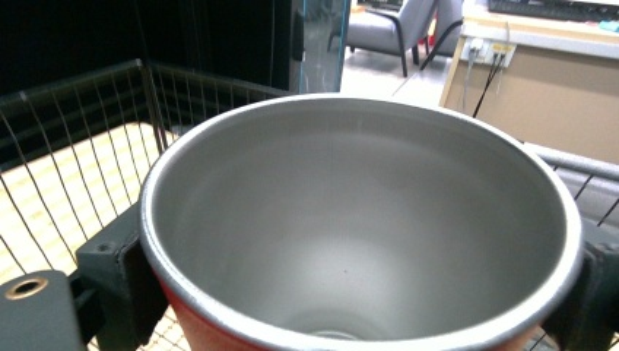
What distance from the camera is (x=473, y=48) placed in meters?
1.175

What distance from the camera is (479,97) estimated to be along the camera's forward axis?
1260mm

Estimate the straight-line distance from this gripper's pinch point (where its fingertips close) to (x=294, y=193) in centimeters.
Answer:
2.6

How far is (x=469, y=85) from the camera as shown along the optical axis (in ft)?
4.120

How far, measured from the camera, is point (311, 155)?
12.7 cm

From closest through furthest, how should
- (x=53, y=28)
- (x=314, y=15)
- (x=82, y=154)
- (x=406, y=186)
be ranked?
1. (x=406, y=186)
2. (x=82, y=154)
3. (x=53, y=28)
4. (x=314, y=15)

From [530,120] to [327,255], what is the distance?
1401 millimetres

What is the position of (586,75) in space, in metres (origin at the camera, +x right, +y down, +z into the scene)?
(0.962, -0.346, 1.093)

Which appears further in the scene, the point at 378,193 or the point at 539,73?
the point at 539,73

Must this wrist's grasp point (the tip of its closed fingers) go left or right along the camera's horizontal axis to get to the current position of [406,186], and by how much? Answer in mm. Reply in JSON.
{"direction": "right", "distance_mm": 29}

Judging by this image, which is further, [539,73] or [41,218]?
[539,73]

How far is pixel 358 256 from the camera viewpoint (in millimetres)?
144

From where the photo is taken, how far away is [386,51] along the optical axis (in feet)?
9.854

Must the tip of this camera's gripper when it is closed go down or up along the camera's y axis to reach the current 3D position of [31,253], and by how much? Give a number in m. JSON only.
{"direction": "down", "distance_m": 0.067}

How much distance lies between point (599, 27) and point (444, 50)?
2088 millimetres

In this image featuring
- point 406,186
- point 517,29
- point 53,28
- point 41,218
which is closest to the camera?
point 406,186

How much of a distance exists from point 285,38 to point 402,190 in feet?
4.039

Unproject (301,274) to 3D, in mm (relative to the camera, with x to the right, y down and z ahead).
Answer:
(-3, 45, 144)

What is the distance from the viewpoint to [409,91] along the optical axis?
2.612 meters

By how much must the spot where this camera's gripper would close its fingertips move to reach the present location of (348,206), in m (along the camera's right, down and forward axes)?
(0.009, 0.007, 0.028)

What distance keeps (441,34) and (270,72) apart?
2507 mm

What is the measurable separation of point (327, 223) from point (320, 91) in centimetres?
168.7

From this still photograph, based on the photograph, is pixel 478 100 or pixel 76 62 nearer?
pixel 76 62

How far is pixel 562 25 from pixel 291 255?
4.941ft

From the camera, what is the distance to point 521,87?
1188mm

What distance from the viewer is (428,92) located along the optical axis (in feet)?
8.555

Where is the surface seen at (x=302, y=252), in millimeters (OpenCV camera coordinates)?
(-3, 35, 144)
